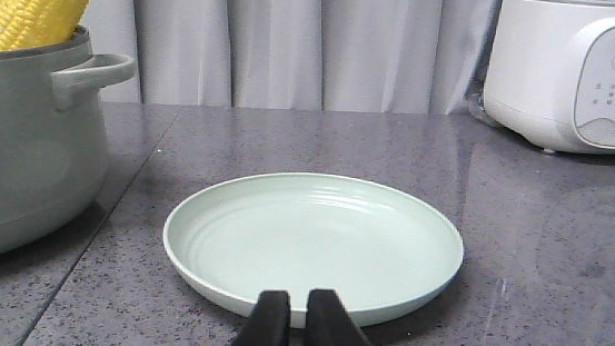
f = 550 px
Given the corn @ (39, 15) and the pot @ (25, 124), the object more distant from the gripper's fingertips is the corn.
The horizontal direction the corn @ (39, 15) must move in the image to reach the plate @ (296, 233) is right.
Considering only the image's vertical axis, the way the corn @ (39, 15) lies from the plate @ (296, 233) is up.
